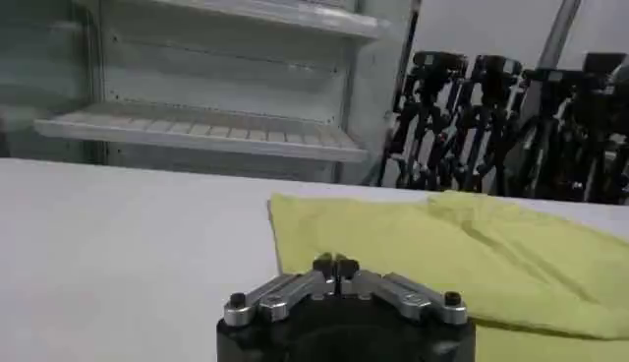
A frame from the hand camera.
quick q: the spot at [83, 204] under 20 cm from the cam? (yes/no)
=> No.
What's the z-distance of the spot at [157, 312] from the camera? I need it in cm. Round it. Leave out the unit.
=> 24
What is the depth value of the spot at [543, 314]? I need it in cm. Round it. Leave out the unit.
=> 30
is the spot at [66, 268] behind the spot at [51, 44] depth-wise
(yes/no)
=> No.
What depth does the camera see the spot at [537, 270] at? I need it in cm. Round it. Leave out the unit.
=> 37
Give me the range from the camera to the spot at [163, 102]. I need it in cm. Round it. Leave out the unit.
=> 118
